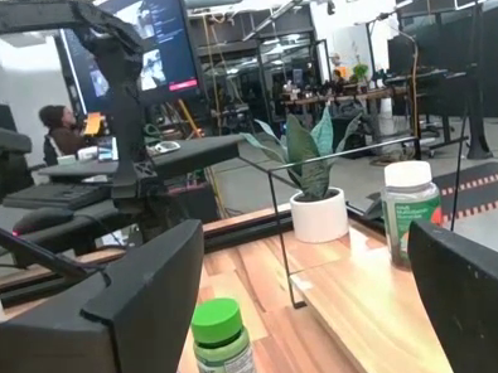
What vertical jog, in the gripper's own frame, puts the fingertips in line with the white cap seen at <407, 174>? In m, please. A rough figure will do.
0.11 m down

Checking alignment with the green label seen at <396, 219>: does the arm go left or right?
Right

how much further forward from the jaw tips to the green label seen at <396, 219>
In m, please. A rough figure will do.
0.31 m

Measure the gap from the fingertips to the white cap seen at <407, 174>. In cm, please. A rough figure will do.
36 cm

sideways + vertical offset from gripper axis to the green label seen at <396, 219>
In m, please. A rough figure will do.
0.13 m right / 0.16 m down

